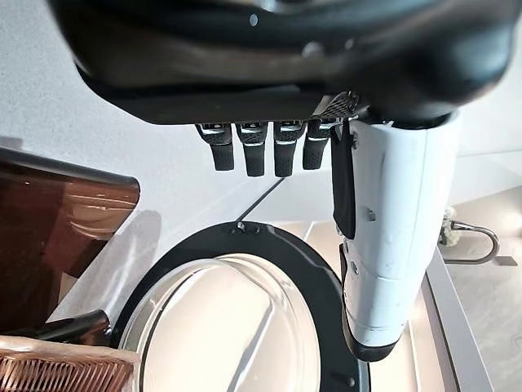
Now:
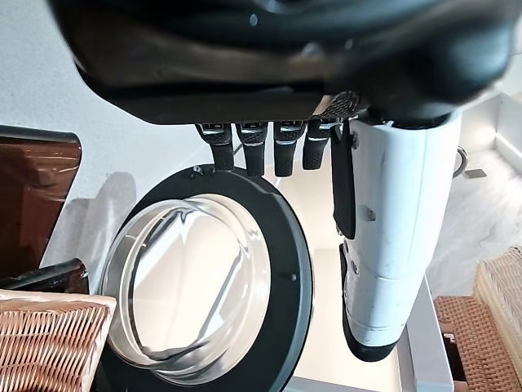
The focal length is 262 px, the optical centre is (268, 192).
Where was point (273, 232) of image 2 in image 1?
[323, 314]
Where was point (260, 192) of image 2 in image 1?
[309, 263]
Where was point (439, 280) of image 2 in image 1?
hidden
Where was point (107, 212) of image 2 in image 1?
[128, 251]
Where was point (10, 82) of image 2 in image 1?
[72, 113]
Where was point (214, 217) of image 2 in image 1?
[260, 286]
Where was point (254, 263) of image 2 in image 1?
[302, 350]
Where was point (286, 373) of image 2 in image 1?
out of view
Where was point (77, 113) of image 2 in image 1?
[125, 149]
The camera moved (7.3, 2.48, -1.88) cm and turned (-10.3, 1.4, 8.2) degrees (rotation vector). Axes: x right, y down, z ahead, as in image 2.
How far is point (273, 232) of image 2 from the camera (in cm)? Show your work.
In image 1: (323, 314)
Lens distortion: small
With the camera's turn undone = (323, 314) rotated by (10.3, -1.4, -8.2) degrees = (326, 252)
Shift in x = 326 - 273 = 53 px
Pixels from centre = 326 - 268 = 58 px
Depth = (focal length * move right - pixels from centre * move ahead) / shift = (262 * 7.3 - 58 * (-1.88)) / 53 = (1912.6 - (-109.04)) / 53 = 2021.64 / 53 = 38.1 cm
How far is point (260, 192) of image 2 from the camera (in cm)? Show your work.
In image 1: (309, 263)
Lens distortion: small
With the camera's turn undone = (309, 263) rotated by (10.3, -1.4, -8.2) degrees = (307, 208)
Shift in x = 307 - 260 = 47 px
Pixels from centre = 307 - 268 = 39 px
Depth = (focal length * move right - pixels from centre * move ahead) / shift = (262 * 7.3 - 39 * (-1.88)) / 47 = (1912.6 - (-73.32)) / 47 = 1985.92 / 47 = 42.3 cm
